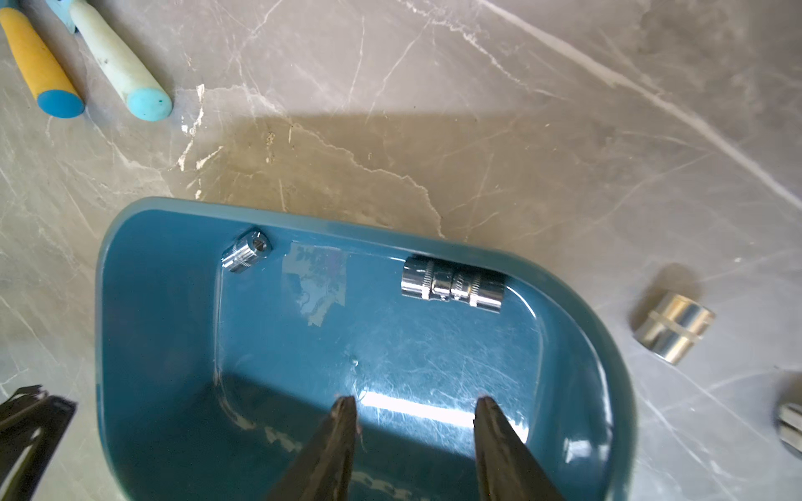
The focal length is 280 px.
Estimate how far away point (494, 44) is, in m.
0.142
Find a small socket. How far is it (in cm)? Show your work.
Pixel: (246, 256)
Endpoints: (225, 268), (265, 236)
Span in pixels = sqrt((265 - 225)**2 + (268 - 236)**2) = 51 px
True span ~ 3.2 cm
Depth = focal length * true span / span in pixels = 280 * 3.2 / 51 = 17.6 cm
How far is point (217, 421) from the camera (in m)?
0.197
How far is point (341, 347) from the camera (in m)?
0.178
